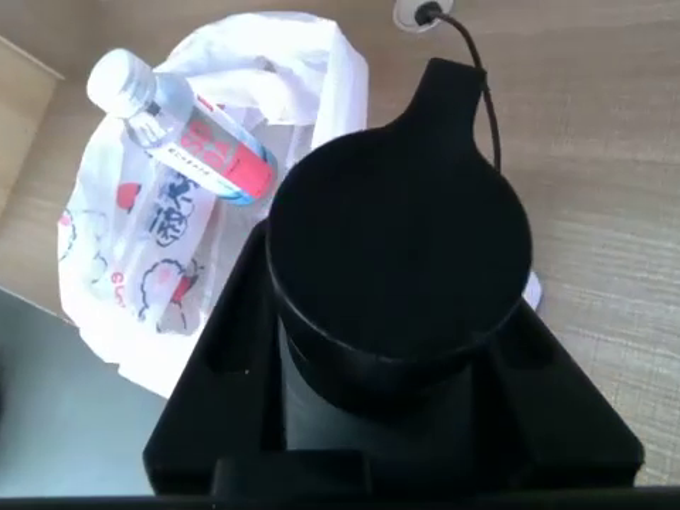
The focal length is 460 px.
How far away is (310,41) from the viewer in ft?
1.216

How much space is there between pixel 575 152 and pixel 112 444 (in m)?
1.432

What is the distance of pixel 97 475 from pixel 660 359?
1.491 metres

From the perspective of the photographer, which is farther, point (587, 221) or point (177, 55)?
point (177, 55)

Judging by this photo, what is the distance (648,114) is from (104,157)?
44.8 cm

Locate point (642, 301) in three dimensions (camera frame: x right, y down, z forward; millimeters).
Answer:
(185, 28, 292)

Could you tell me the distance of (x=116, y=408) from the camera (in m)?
1.349

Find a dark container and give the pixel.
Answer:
(395,241)

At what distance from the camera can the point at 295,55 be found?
387mm

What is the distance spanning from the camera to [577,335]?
0.989 feet

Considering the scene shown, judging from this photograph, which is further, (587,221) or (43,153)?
(43,153)

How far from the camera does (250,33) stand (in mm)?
395

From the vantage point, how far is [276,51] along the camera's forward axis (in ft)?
1.298

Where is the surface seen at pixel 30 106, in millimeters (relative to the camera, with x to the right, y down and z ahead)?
(-468, -224, 670)

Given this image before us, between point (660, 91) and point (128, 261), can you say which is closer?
point (660, 91)

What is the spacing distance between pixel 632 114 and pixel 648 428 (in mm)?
205

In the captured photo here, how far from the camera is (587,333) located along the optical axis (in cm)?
30.0

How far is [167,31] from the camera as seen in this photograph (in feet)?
1.985
